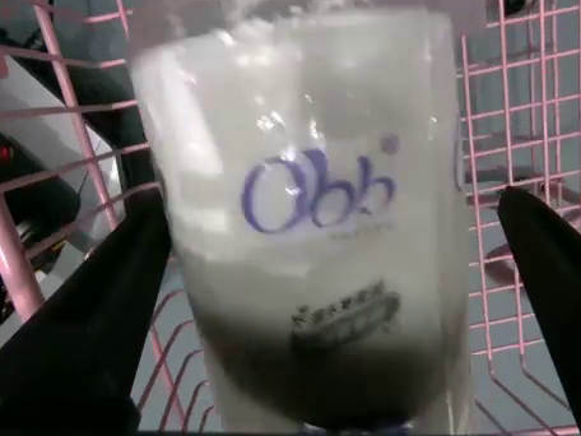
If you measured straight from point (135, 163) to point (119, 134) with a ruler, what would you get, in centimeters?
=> 5.7
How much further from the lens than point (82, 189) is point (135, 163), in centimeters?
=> 9.6
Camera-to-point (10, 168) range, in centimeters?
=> 62.5
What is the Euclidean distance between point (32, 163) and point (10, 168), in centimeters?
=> 3.4
